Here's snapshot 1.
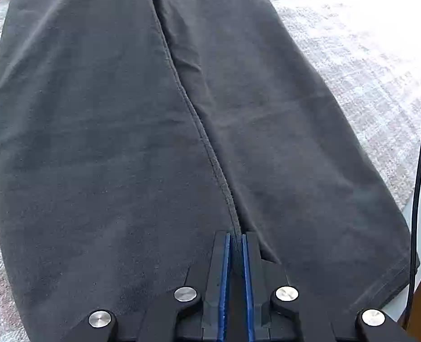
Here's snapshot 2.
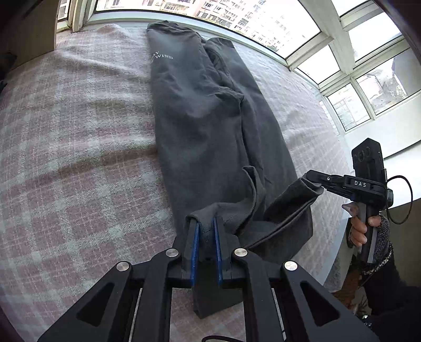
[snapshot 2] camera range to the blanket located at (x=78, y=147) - 11 cm
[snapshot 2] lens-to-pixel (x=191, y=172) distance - 15 cm
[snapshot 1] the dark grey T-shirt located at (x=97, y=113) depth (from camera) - 15 cm
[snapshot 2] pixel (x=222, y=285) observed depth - 6 cm
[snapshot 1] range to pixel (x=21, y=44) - 15 cm
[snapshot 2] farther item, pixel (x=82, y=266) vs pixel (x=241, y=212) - pixel (x=241, y=212)
